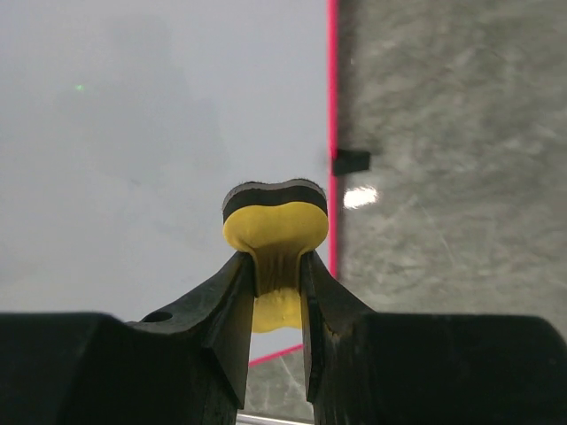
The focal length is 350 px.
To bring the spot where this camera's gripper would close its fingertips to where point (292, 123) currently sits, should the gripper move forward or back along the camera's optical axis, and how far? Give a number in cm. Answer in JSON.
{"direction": "forward", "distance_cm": 8.8}

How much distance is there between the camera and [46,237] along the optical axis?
0.762 feet

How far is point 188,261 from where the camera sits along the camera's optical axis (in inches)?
10.24

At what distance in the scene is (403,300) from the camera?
0.309m

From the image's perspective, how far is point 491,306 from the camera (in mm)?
282

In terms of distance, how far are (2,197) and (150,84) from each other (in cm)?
11.8

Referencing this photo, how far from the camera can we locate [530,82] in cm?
21.6

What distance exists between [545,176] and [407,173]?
0.292ft

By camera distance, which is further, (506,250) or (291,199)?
(506,250)

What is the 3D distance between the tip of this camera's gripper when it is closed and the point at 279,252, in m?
0.021

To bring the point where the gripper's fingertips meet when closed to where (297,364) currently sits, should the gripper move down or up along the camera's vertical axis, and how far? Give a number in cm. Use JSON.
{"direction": "down", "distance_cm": 15.4}

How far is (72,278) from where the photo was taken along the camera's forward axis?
9.73 inches

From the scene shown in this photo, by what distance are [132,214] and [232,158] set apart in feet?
0.260

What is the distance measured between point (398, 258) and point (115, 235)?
22.1cm

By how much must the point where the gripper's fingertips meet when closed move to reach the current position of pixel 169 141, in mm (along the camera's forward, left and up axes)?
(76, 73, 64)

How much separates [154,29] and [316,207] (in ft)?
0.516

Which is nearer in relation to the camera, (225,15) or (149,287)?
(225,15)

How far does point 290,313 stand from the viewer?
0.152 m

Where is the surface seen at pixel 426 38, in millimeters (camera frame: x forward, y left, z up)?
(227, -89, 113)

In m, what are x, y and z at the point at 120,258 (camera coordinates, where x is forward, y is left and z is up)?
(0.249, 0.123, -0.035)

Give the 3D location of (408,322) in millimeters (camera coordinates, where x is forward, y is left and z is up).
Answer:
(34, -12, -11)

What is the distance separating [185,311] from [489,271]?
0.866 ft

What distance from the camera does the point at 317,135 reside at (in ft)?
0.803

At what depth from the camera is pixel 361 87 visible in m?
0.253

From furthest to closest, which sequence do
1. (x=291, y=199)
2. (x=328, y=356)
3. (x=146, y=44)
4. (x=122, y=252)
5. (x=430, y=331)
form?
1. (x=122, y=252)
2. (x=146, y=44)
3. (x=291, y=199)
4. (x=328, y=356)
5. (x=430, y=331)

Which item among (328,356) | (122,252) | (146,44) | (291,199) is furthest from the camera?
(122,252)
